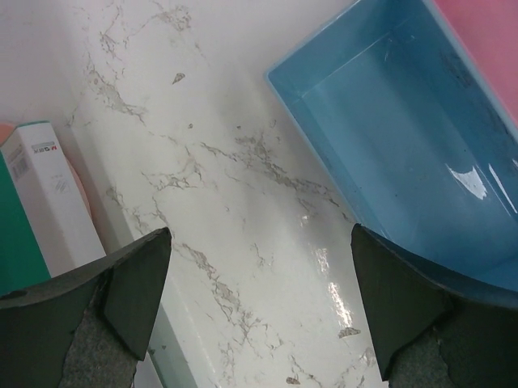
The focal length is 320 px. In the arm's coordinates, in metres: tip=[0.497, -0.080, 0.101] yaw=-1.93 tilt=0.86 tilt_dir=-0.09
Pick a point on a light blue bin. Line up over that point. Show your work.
Light blue bin: at (410, 139)
Spot straight below the gripper: (295, 214)
Error right in the picture ≈ 0.075 m
Error up in the picture ≈ 0.051 m
Picture right, in the arm's axes = (cos(yaw), sin(yaw)) = (cos(-1.93), sin(-1.93)) = (-0.352, -0.936)
Picture up, in the arm's axes = (-sin(yaw), cos(yaw)) = (0.936, -0.352)
Move = error right * picture right + error up * picture up = 0.075 * (-0.352, -0.936) + 0.051 * (0.936, -0.352) = (0.021, -0.088) m
Target = tip + move = (0.497, -0.080) + (0.021, -0.088) = (0.518, -0.168) m
Length of the move = sqrt(0.021^2 + (-0.088)^2) = 0.090 m
Lined up before moving (within 0.02 m)? 0.090 >= 0.02, so no
